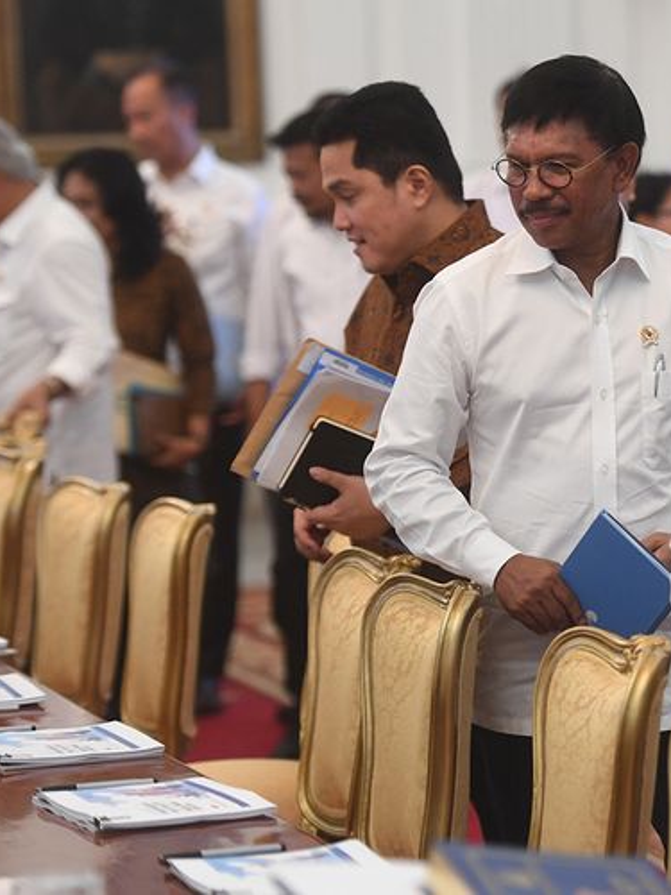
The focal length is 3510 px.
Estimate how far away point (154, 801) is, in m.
4.450
